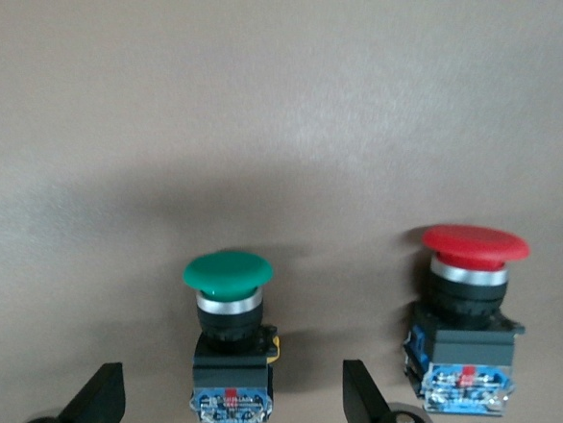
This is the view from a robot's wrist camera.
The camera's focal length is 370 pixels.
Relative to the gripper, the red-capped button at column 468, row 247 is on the right.
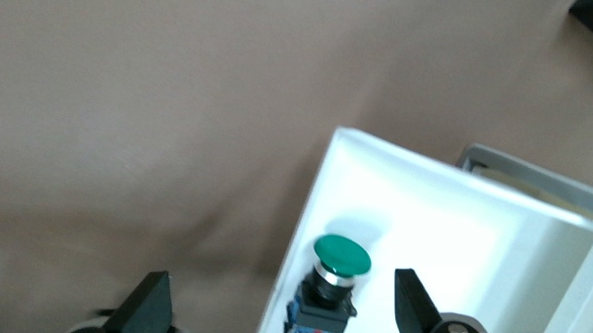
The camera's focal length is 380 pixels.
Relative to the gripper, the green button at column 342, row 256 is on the right.
